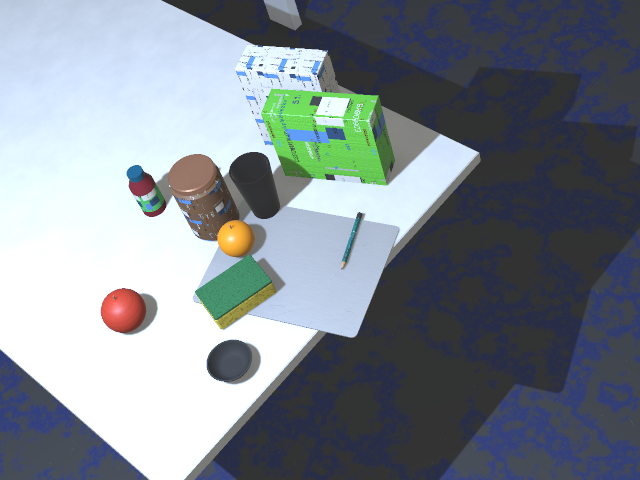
Distance between the sponge at (235,291) and the pencil at (351,239) please
[A] 22 centimetres [B] 10 centimetres
Answer:
[A]
Camera distance of the bottle at (145,191)?
[A] 98 centimetres [B] 180 centimetres
Answer:
[B]
Where along the depth axis is the pencil at (351,239), counting from the camera?
[A] 171 centimetres [B] 98 centimetres
Answer:
[A]
Can you tell if the cup at (259,190) is closer to the camera than pixel (233,65)?
[A] Yes [B] No
Answer:
[A]
How far off is the bottle at (145,191) from the cup at (259,190)?
[A] 23 centimetres [B] 10 centimetres
Answer:
[A]
how far away is pixel (412,386) from the camera in this shot
[A] 111 centimetres [B] 228 centimetres
Answer:
[B]
In this picture, how far from the camera is the sponge at (235,291)?
[A] 349 centimetres [B] 80 centimetres [C] 167 centimetres
Answer:
[C]
